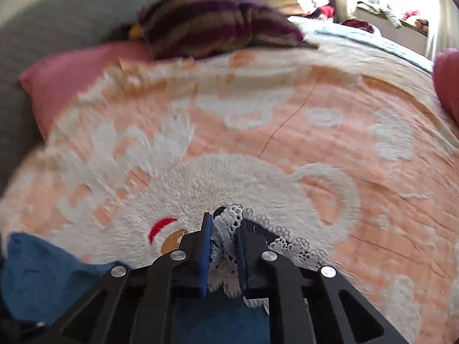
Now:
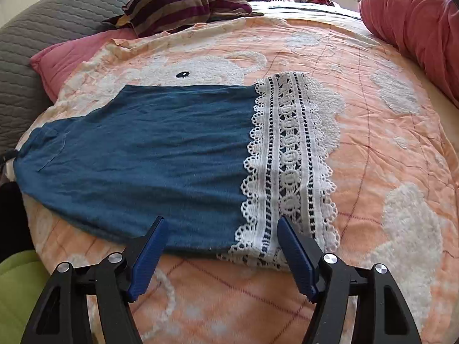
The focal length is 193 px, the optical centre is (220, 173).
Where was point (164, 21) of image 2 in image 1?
[191, 40]
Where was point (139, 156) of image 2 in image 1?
out of view
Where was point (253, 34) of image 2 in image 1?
[325, 104]
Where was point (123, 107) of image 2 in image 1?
hidden
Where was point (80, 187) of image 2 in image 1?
out of view
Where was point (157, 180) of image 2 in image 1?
out of view
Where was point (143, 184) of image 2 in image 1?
out of view
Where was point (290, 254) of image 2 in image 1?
on the gripper
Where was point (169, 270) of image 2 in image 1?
out of view
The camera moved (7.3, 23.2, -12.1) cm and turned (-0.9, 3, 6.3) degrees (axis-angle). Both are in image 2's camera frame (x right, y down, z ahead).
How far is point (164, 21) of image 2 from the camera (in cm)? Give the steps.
Match in image 1: (191, 40)
Lens distortion: too large to triangulate
Depth by eye ~ 57.5 cm
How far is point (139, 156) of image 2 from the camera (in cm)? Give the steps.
Match in image 1: out of view, so can't triangulate
Depth by eye ~ 18.1 cm
